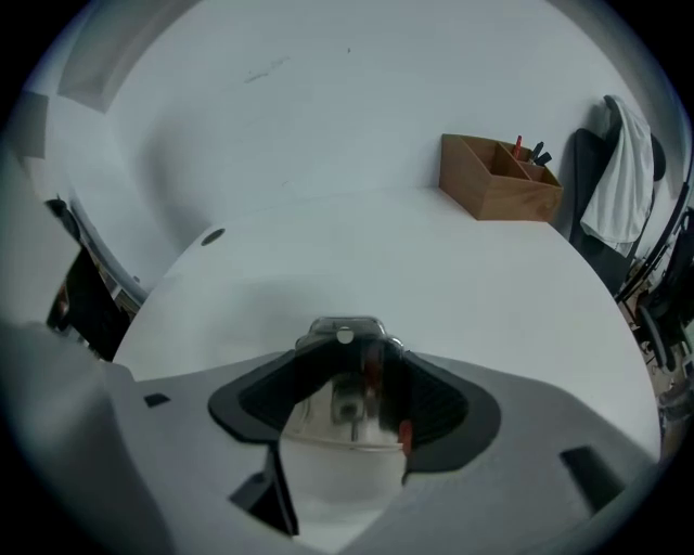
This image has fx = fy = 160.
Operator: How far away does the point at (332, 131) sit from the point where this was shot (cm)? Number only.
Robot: 25.5
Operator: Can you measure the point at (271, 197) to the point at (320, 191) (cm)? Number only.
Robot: 12.2
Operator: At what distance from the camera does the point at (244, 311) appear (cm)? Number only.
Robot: 16.3
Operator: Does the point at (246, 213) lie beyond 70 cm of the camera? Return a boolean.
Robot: False
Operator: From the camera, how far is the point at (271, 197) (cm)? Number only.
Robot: 35.6
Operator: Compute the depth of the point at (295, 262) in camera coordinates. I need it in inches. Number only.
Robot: 8.1
